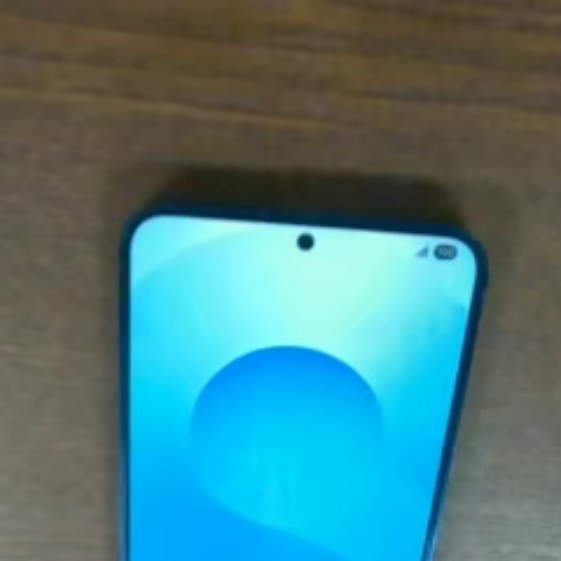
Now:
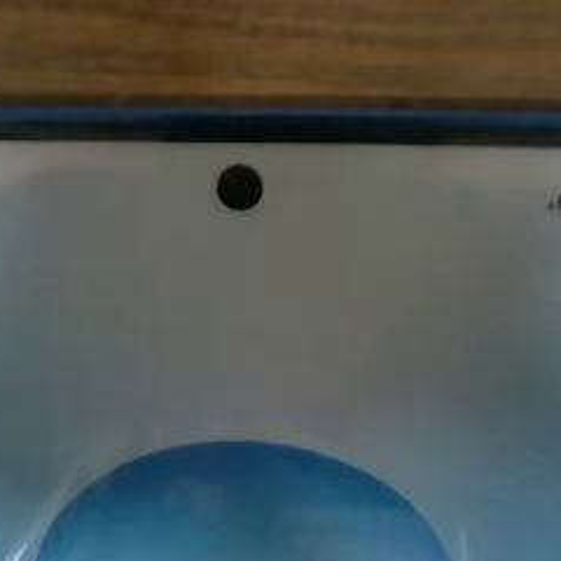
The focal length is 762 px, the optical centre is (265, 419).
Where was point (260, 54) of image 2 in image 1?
[434, 38]
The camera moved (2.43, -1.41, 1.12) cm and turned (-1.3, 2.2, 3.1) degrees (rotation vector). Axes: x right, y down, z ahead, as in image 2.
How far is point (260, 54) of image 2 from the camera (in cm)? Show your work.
Match in image 1: (434, 38)
Lens distortion: small
Corrected for the turn = (434, 38) rotated by (1.3, -2.2, -3.1) degrees = (384, 11)
Shift in x = 384 − 260 = 124 px
Pixels from centre = 384 − 265 = 119 px
Depth = (focal length × move right − pixels from centre × move ahead) / shift = (762 × 2.43 − 119 × 1.12) / 124 = (1851.66 − 133.28) / 124 = 1718.38 / 124 = 13.9 cm
